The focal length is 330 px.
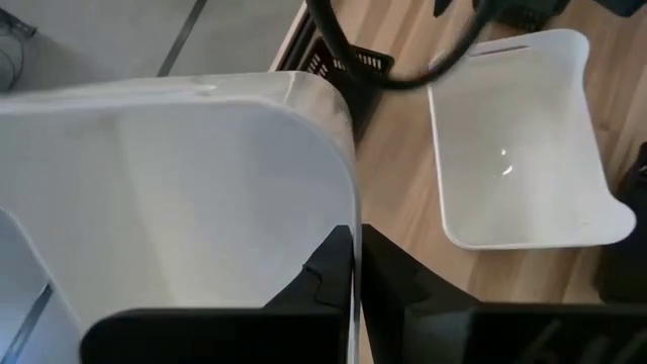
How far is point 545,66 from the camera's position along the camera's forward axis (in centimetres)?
34.4

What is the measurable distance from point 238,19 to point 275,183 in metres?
1.80

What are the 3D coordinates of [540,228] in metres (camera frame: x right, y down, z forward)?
(0.232, 0.047, 0.351)

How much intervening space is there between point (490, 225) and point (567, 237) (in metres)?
0.07

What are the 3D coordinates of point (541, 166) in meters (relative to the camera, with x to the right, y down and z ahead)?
(0.243, -0.021, 0.366)

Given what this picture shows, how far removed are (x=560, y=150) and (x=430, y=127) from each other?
0.14 metres

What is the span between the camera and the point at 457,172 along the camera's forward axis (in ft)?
1.27

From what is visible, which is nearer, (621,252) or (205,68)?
(621,252)

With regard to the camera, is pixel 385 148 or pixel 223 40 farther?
pixel 223 40

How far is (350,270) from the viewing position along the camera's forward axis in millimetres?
75

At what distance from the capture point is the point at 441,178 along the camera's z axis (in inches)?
15.21

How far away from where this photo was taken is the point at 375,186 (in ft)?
1.36

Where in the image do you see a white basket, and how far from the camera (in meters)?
[182,192], 0.171 meters

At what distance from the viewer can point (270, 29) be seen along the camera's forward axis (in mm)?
1606

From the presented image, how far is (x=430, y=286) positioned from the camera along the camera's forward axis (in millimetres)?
66

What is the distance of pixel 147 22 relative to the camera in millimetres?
1870

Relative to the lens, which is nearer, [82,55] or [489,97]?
[489,97]

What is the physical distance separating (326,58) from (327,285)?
0.46m
